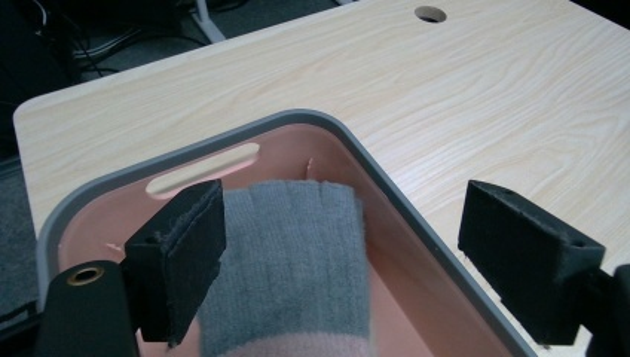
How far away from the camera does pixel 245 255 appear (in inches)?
6.81

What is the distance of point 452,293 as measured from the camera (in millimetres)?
183

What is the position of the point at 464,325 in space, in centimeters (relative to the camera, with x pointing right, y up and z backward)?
(8.5, -8.4, -18.4)

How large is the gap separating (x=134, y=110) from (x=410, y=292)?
328 millimetres

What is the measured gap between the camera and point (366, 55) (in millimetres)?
424

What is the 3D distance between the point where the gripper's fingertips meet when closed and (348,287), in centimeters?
8.3

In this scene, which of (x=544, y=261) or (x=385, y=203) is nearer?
(x=544, y=261)

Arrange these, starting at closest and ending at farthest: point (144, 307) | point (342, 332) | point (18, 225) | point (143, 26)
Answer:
1. point (144, 307)
2. point (342, 332)
3. point (18, 225)
4. point (143, 26)

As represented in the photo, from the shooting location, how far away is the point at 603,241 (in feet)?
0.948

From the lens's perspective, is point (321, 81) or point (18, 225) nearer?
point (321, 81)

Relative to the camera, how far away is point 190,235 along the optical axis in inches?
2.93

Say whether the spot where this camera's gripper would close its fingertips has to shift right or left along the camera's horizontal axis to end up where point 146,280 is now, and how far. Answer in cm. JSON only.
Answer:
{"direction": "left", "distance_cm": 4.4}

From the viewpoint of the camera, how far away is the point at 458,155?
1.103 ft

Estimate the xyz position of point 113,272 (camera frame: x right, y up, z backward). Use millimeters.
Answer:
(-39, -18, -63)

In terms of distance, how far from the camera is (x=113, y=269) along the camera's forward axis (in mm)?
63

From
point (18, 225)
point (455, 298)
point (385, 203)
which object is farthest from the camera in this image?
point (18, 225)

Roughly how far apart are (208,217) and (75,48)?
1.709 meters

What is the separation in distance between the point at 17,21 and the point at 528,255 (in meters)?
1.303

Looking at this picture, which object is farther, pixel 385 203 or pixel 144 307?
pixel 385 203

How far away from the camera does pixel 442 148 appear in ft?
1.118

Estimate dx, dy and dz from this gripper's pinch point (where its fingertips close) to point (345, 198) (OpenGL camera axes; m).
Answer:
(0.011, -0.006, -0.104)

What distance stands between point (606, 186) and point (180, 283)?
414 millimetres

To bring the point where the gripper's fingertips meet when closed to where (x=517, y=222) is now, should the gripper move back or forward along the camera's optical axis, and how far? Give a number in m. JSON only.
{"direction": "back", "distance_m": 0.037}

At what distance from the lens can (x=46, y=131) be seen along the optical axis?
0.326 meters

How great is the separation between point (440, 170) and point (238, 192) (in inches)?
8.33

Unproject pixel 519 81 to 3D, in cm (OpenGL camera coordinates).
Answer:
(26.3, 12.6, -41.3)

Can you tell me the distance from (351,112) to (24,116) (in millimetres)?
346
